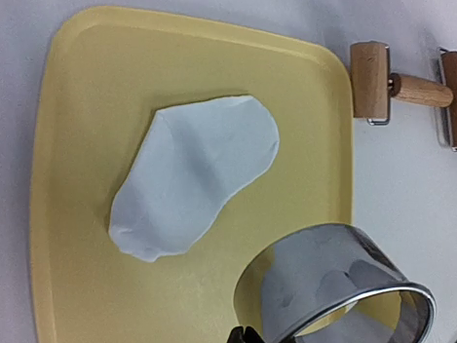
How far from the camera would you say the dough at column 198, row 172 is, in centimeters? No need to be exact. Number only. 21
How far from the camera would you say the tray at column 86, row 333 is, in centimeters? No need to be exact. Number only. 18
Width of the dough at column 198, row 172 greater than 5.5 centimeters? yes
